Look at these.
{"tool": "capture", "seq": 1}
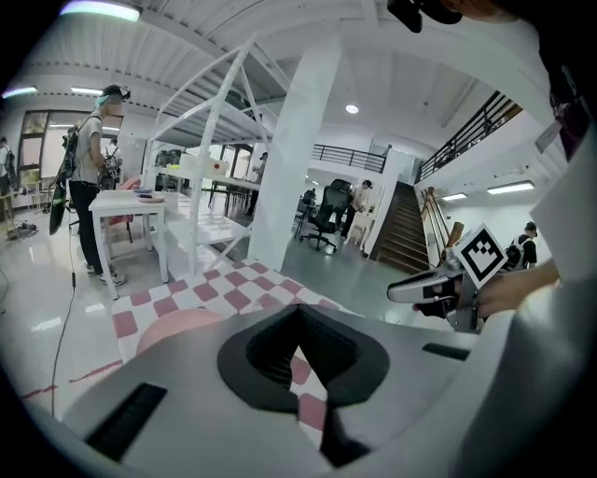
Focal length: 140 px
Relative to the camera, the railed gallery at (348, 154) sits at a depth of 5.4 m.
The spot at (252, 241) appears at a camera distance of 1.1 m.
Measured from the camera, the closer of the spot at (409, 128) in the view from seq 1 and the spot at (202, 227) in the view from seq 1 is the spot at (202, 227) in the view from seq 1.
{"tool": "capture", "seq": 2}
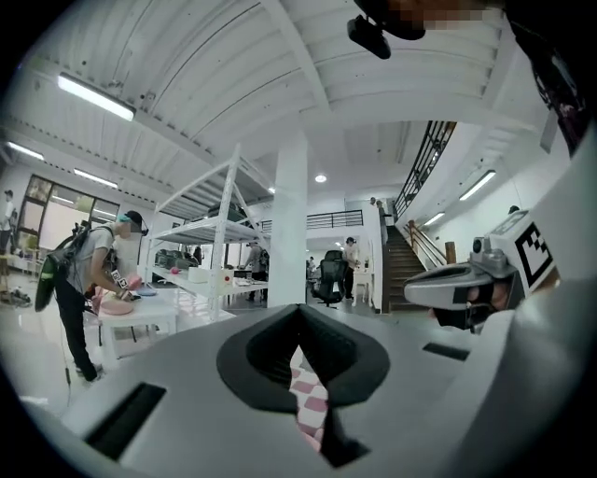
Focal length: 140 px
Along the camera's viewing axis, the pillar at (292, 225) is 1.1 m out.
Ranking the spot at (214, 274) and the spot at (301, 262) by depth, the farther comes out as the spot at (301, 262).
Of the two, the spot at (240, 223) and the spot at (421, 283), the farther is the spot at (240, 223).
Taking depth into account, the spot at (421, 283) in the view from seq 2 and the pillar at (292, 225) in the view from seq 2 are 1.0 m apart.
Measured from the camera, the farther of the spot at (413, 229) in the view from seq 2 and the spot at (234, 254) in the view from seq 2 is the spot at (234, 254) in the view from seq 2.
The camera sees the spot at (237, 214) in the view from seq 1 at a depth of 3.2 m.
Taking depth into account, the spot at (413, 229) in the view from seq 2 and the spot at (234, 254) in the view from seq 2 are 7.1 m apart.
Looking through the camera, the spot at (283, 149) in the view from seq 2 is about 1.3 m away.
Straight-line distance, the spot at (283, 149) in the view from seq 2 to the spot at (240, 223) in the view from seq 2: 0.9 m.
